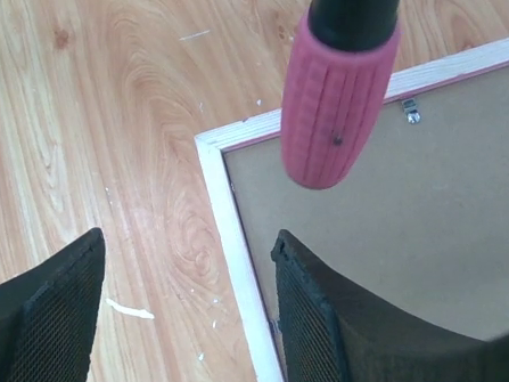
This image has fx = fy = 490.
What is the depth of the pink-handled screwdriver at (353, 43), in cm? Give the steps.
Real span ≈ 1.8 cm
Edge pixels: (299, 29), (395, 54)
Apparent span = √((395 − 299)² + (54 − 29)²) = 99 px
Depth = focal length × real span / apparent span = 490 × 1.8 / 99 = 8.9 cm
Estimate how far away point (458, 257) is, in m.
0.277
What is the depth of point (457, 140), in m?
0.292
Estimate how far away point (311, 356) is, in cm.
9.0
